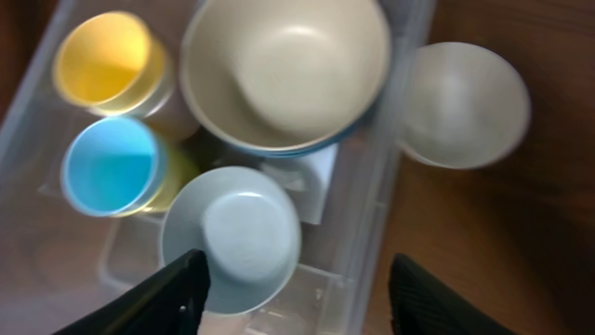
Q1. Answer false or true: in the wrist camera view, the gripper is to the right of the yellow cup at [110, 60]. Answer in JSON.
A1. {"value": "true"}

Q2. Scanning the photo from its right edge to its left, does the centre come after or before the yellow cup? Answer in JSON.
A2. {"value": "before"}

